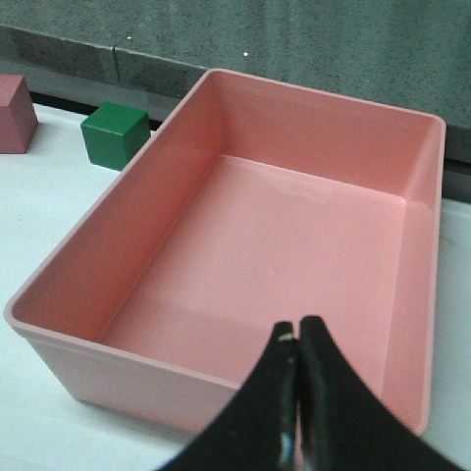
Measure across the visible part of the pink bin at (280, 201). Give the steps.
Actual span ≈ 25.0 cm
Opposite edges: (63, 242), (435, 264)
Span in the image = √((435 − 63)² + (264 − 242)²) = 373 px
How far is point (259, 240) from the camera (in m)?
0.47
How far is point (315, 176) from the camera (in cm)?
54.4
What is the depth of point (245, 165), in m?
0.55
